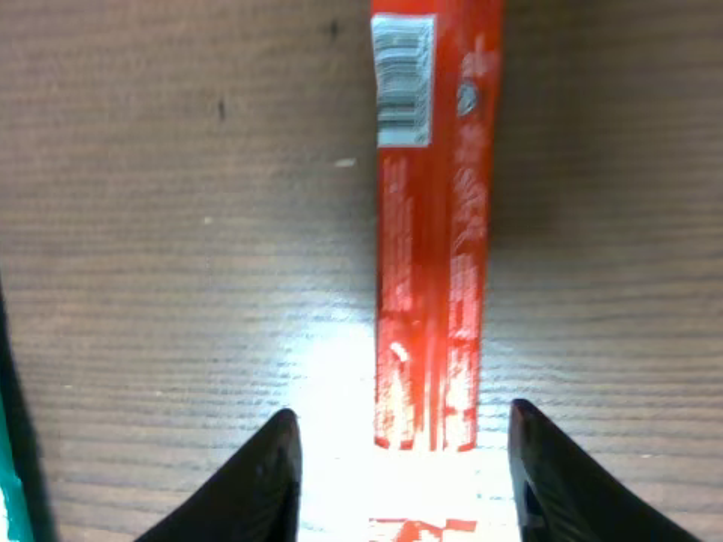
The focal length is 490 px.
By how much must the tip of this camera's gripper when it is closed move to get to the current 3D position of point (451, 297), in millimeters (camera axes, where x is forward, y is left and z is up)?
(36, -18, 27)

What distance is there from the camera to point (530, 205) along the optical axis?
0.130 meters

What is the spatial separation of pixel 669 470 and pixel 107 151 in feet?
0.620

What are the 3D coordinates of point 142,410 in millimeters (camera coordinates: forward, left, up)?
(161, 70, -45)

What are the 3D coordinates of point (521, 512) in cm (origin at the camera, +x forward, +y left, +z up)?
(8.3, -2.8, -4.2)

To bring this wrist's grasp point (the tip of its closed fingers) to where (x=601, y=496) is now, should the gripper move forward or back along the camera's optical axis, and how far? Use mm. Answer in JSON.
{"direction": "back", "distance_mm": 35}

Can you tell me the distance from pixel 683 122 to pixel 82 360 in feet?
0.621

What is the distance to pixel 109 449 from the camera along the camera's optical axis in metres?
0.165

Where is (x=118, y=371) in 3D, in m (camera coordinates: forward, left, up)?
(0.160, 0.077, -0.032)

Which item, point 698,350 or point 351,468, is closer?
point 698,350

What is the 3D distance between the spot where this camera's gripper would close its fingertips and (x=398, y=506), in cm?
5.8

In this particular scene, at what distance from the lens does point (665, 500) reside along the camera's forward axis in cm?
13.7

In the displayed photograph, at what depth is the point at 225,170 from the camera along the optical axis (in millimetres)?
143

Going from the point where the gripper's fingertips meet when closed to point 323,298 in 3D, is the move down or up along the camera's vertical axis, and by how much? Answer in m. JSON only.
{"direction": "up", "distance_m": 0.026}

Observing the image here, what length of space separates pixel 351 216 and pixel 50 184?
0.093 m

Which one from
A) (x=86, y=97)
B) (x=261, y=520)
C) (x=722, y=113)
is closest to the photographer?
(x=261, y=520)

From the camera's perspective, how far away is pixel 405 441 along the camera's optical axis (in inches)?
5.38

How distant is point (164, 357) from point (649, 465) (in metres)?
0.149

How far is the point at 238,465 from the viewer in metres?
0.070

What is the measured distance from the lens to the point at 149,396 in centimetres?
15.9

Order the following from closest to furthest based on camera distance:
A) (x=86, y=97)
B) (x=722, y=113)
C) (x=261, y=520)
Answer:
(x=261, y=520) < (x=722, y=113) < (x=86, y=97)

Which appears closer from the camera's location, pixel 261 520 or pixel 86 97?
pixel 261 520

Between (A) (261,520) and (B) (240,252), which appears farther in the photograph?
(B) (240,252)

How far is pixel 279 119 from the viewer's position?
0.138 m

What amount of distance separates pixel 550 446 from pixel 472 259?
65 mm

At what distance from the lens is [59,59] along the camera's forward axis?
0.480ft
